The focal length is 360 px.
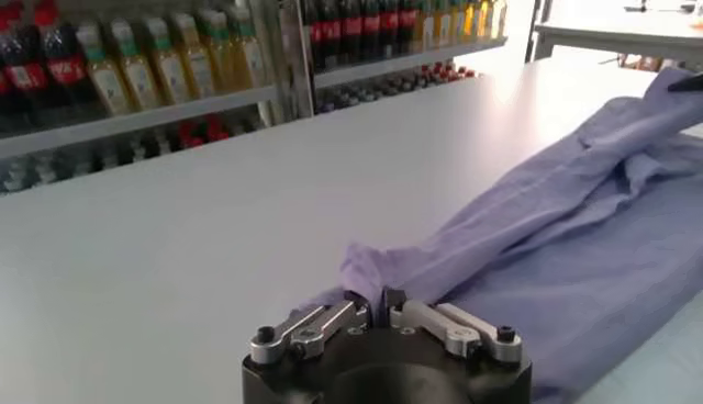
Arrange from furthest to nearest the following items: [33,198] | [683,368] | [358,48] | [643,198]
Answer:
[358,48]
[33,198]
[643,198]
[683,368]

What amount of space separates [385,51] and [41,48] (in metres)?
0.916

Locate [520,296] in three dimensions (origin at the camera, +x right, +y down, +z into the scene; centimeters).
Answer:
(11.5, 6.0, 24.5)

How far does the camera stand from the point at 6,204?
0.418 metres

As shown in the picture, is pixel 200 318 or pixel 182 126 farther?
pixel 182 126

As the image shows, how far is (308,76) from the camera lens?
3.191 ft

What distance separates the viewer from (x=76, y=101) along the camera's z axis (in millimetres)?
849

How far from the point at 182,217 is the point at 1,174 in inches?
37.14

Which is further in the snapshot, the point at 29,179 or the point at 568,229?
the point at 29,179

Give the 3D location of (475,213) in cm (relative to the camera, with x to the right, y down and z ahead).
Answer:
(11.3, 0.5, 33.0)

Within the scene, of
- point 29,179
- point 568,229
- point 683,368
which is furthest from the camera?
point 29,179

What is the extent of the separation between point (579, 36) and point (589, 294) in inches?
50.63

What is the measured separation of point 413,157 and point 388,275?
9.58 inches

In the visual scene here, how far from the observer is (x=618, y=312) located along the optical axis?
223 mm

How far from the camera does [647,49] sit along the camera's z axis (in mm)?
1008

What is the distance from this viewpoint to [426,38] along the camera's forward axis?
1.258m

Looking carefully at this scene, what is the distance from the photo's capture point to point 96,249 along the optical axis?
0.344m

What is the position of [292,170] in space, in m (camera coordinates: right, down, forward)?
(-0.074, -0.047, 0.455)

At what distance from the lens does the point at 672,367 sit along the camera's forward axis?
0.726 feet

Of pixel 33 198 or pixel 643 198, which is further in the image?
pixel 33 198

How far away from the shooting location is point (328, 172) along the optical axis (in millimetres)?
445

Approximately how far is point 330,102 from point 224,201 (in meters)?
1.015

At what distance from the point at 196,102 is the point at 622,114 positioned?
91.7 centimetres
